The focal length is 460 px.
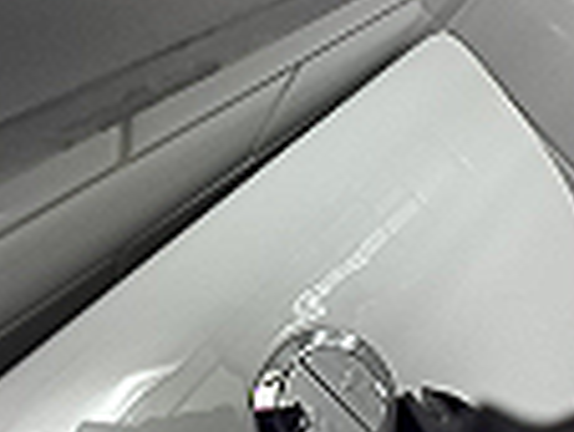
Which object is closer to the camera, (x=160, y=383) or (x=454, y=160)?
(x=160, y=383)

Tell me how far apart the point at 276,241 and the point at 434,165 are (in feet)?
0.336

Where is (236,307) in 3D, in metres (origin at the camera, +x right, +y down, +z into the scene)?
(-0.020, 0.037, 0.185)

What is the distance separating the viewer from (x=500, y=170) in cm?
25.4

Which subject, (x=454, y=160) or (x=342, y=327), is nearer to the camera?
(x=342, y=327)

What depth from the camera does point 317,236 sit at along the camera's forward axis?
0.207 meters

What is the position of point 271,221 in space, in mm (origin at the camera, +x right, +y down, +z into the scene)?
(-6, 2, 204)

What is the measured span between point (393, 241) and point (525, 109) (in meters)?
0.191

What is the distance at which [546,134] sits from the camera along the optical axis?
1.070ft

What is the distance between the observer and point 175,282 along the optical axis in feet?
0.600

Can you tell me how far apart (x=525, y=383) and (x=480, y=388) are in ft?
0.088

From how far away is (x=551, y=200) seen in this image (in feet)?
0.835

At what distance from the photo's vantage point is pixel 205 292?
0.603 ft

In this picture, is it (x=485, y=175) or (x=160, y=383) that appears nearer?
(x=160, y=383)

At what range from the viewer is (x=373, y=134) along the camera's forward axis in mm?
240

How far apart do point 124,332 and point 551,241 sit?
0.220 m

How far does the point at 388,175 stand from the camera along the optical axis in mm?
232

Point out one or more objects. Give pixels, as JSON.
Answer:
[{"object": "small round chrome-rimmed flush button", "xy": [322, 383]}]
